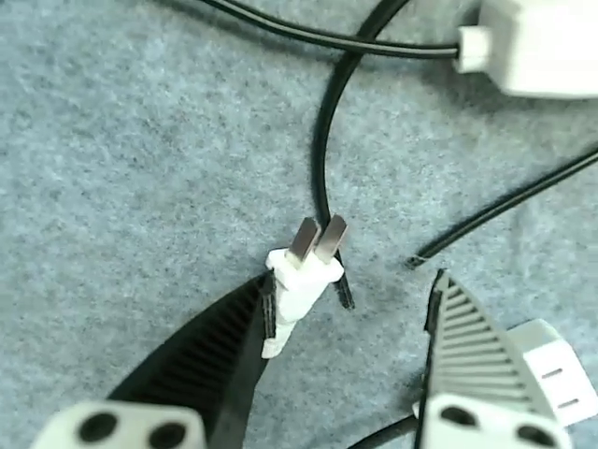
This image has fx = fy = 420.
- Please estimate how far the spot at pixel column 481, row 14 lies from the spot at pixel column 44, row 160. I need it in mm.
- 126 mm.
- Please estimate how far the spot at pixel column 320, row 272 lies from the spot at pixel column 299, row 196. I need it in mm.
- 24 mm.
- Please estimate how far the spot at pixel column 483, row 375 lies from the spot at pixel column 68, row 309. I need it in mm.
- 134 mm.
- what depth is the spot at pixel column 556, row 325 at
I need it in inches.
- 5.9 in.
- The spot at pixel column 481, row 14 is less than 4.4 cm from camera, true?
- No.
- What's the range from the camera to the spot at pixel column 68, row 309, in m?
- 0.148 m.
